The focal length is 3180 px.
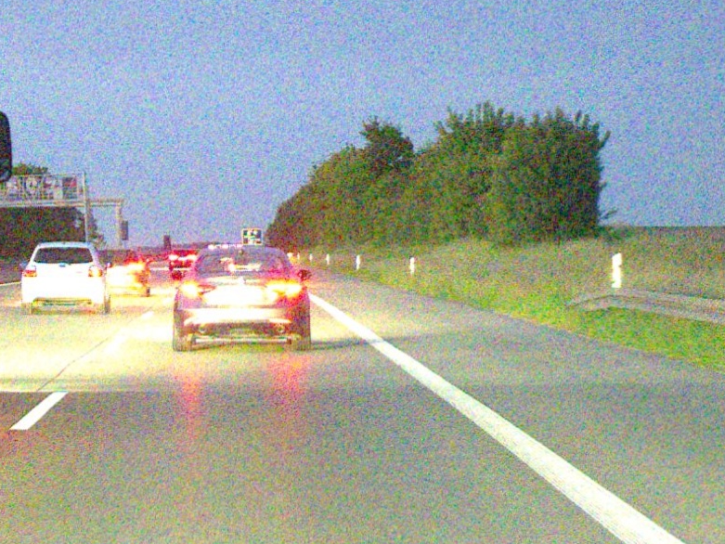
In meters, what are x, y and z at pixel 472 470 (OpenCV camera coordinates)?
(0.74, 1.32, 21.41)

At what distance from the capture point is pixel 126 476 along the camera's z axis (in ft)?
68.5

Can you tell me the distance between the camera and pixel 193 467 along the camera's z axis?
71.4 ft

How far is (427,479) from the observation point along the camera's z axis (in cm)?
2049

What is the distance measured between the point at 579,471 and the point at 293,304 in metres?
20.4

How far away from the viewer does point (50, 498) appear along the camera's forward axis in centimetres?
1926

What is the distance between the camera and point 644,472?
830 inches

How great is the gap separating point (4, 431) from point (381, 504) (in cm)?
741

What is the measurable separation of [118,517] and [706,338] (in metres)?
25.5

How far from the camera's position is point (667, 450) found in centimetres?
2320

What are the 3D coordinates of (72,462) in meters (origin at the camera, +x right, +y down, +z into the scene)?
(-2.02, 1.32, 22.11)

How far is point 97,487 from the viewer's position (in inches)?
789

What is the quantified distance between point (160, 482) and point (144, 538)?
3674mm

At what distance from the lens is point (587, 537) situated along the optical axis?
16.6 metres

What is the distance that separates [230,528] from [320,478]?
350cm

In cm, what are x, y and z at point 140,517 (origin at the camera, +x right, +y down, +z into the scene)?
(-125, 138, 1793)

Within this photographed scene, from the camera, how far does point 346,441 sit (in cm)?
2437
